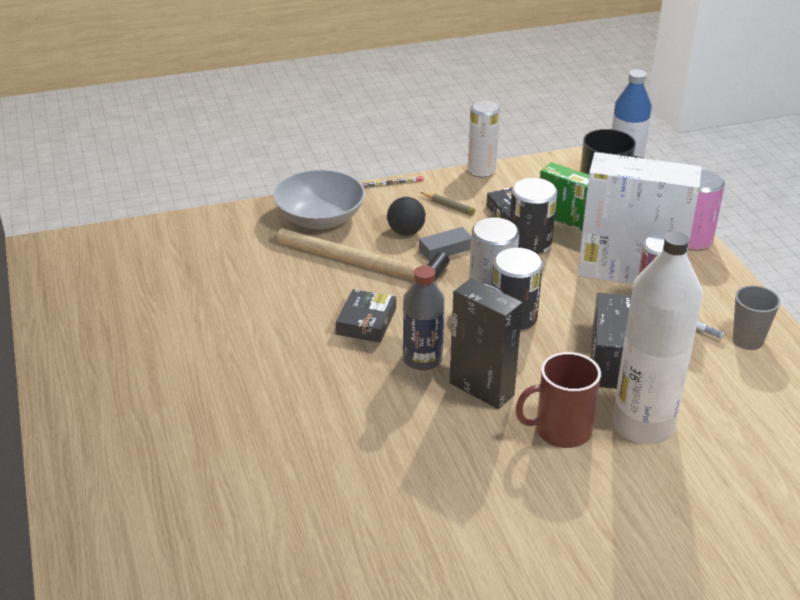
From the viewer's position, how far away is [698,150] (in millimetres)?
4009

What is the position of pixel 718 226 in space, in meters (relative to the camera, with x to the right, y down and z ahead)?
(0.980, -0.226, 3.640)

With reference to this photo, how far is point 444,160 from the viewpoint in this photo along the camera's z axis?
3.947 metres

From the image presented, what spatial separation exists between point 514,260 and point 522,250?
30mm

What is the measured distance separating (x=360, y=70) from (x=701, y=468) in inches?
123.56

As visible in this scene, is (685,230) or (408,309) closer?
(408,309)

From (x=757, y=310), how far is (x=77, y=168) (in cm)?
271.8

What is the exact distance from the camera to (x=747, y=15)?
3897 millimetres

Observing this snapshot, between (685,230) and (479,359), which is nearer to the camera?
(479,359)

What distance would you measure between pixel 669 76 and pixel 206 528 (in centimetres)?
303.5

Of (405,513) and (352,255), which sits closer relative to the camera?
(405,513)

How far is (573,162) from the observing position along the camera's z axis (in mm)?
2218

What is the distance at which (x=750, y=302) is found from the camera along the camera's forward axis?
178.9 centimetres

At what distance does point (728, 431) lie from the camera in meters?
1.641

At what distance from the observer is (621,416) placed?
5.312ft

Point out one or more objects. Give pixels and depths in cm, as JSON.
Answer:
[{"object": "bottle", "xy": [423, 321], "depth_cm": 168.5}, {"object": "box", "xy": [485, 342], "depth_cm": 162.2}]

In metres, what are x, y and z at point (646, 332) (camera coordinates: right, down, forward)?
(0.315, 0.042, 1.513)

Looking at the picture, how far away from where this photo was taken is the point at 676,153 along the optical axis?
3.992m
